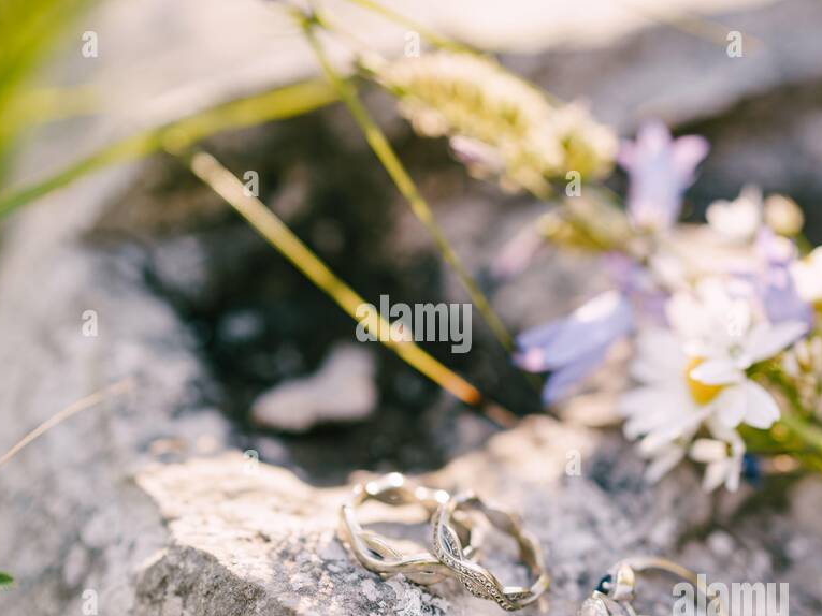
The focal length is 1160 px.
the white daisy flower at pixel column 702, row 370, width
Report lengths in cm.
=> Maybe 2.7 cm.
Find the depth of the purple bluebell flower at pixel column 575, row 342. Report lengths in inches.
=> 7.8 in or so.
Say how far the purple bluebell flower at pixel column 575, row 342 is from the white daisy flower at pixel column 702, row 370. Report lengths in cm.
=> My estimate is 2.7 cm.
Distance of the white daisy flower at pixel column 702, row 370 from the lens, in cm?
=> Roughly 17.8 cm.
